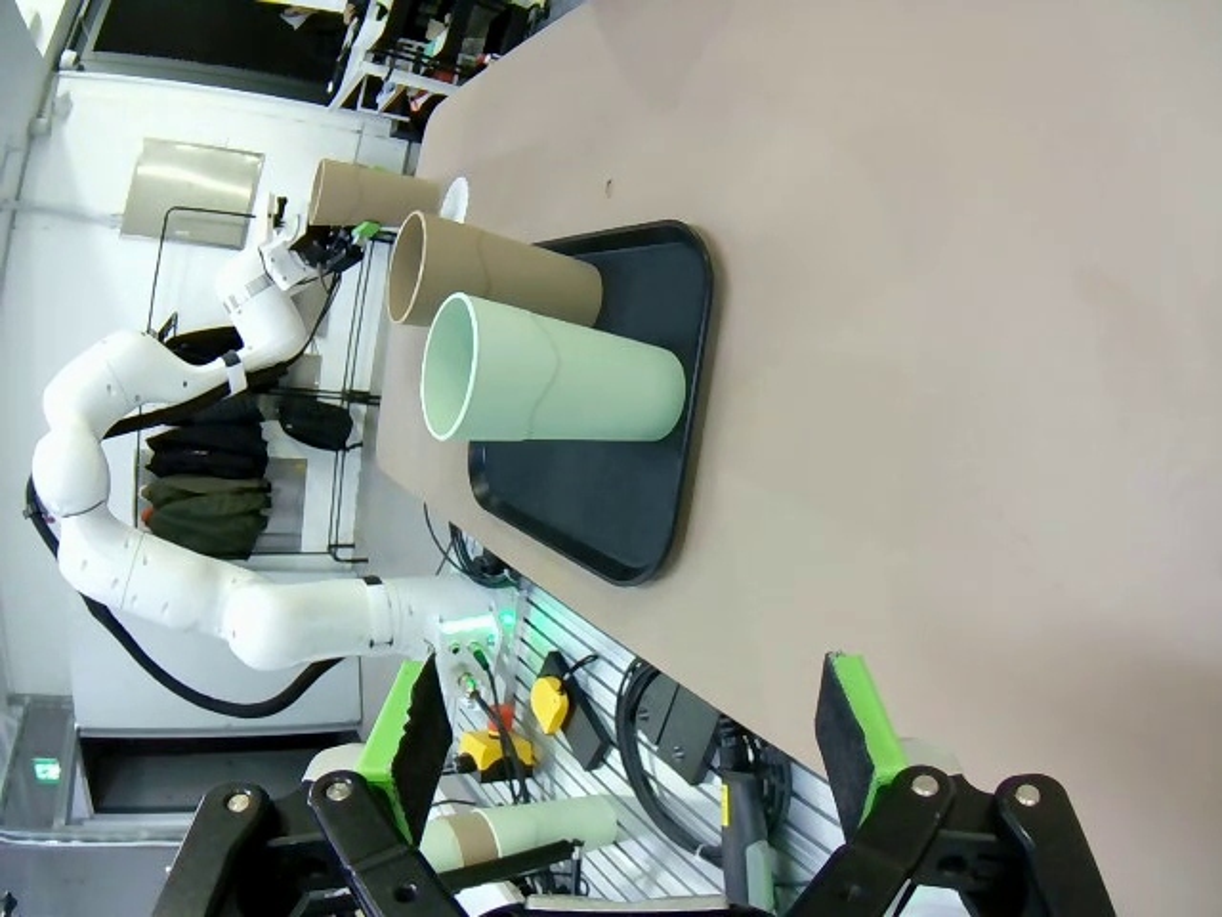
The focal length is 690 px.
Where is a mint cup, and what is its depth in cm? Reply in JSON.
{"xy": [510, 373], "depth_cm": 37.7}
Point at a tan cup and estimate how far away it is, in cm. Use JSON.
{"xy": [440, 258], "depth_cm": 45.8}
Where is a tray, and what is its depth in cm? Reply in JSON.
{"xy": [600, 501], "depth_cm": 54.5}
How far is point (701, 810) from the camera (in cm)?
63.9
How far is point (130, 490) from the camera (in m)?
3.461
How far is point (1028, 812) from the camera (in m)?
0.086
